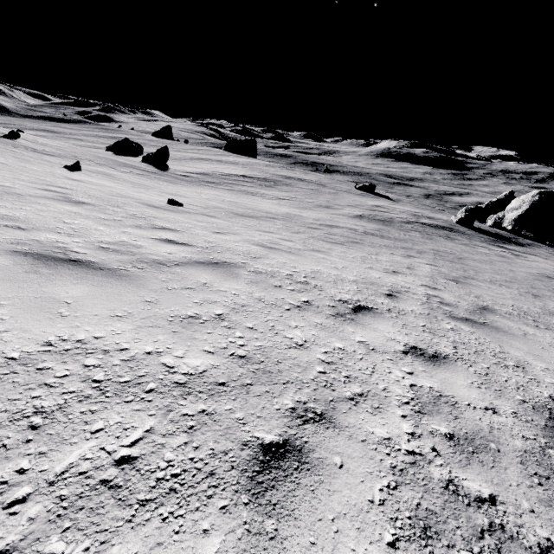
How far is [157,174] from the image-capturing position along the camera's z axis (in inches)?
864

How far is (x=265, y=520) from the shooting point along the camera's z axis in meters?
1.10

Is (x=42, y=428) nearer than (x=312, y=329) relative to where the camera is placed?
Yes

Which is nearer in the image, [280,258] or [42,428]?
[42,428]

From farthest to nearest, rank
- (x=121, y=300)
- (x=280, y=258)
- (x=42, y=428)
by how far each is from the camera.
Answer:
(x=280, y=258) > (x=121, y=300) > (x=42, y=428)

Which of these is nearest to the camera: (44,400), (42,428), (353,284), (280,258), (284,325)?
(42,428)

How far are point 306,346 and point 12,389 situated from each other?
199 cm

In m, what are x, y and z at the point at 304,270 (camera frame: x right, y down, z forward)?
(0.50, -0.12, 5.12)

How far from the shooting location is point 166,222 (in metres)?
6.38

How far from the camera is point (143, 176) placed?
18922mm

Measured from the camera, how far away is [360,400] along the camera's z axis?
2.03m

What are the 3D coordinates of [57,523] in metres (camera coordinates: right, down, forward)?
(-0.73, 0.82, 0.92)

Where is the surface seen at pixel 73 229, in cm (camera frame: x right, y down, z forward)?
(-295, -68, 401)

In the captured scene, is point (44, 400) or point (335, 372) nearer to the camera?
point (44, 400)

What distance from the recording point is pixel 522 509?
1.53 metres

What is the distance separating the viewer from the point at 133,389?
60.4 inches

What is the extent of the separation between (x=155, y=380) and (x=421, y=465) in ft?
5.36

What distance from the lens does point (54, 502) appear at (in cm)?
97

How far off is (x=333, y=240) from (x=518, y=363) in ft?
25.0

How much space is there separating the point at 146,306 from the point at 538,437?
3414 mm

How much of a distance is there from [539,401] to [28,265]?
5123 millimetres

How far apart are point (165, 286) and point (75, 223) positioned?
2564 mm

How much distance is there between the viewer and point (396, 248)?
12.0 meters
